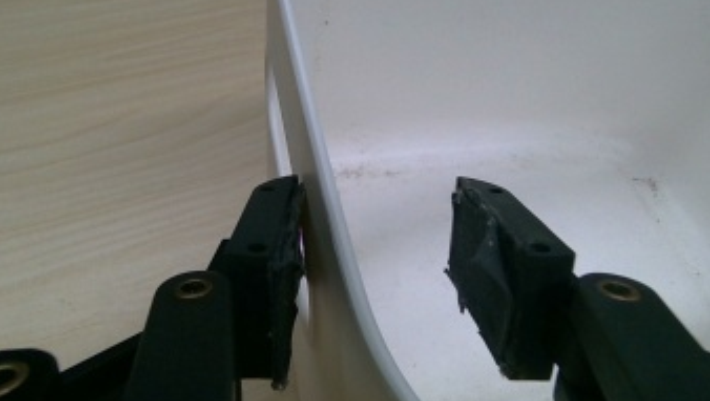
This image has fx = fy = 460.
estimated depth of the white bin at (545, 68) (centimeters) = 25.7
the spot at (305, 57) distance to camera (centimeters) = 21.4
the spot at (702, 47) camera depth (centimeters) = 25.6
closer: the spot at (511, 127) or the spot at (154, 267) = spot at (154, 267)
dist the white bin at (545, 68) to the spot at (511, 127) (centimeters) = 3.8
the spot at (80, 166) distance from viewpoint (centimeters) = 23.1
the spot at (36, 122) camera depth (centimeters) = 24.1
